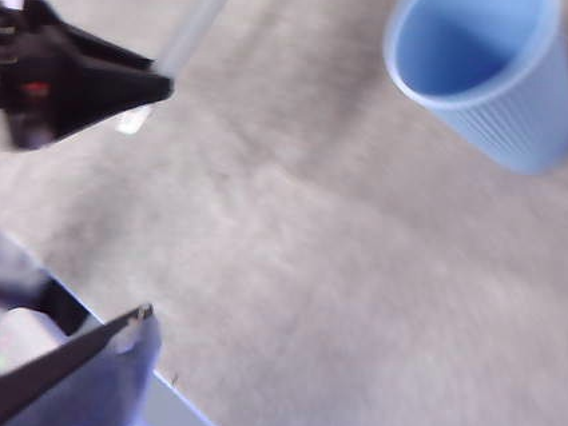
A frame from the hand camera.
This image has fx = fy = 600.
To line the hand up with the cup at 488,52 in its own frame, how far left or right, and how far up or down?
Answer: 2.6 inches to the right; 1.2 inches up
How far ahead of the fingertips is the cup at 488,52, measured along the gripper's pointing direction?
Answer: 9.3 inches
